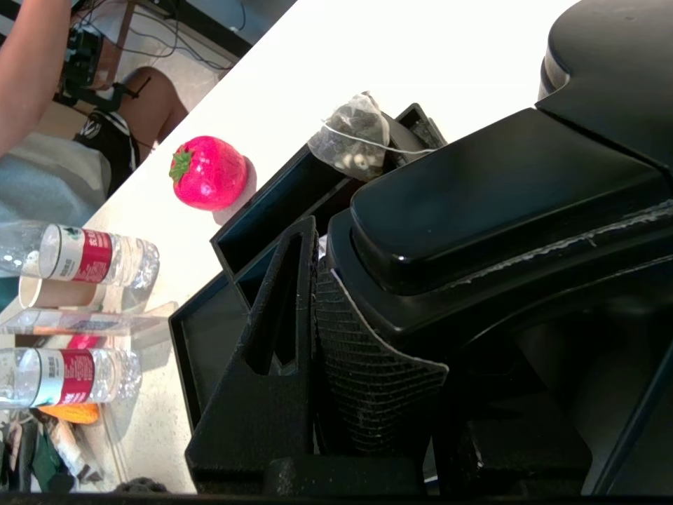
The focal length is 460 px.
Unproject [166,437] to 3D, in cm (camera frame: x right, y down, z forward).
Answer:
(-19.5, 21.2, 50.8)

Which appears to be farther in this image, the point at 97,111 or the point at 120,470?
the point at 97,111

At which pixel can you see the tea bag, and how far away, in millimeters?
[354,137], 271 millimeters

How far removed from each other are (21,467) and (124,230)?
43.3cm

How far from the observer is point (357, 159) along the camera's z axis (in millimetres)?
273

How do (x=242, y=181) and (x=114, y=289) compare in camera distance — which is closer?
(x=242, y=181)

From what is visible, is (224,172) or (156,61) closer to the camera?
(224,172)

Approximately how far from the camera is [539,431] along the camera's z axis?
0.250ft

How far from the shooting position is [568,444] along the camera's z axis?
0.243 feet

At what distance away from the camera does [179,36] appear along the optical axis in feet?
4.560

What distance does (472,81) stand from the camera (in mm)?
336

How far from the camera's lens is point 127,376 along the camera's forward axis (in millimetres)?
548

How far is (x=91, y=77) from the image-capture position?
100.4 cm

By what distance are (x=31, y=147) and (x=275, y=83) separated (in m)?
0.749

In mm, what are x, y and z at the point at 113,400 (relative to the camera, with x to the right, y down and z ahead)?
(-277, 184, 548)

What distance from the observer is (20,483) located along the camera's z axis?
0.699m

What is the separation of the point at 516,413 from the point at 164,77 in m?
1.488

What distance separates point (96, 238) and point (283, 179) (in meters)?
0.312
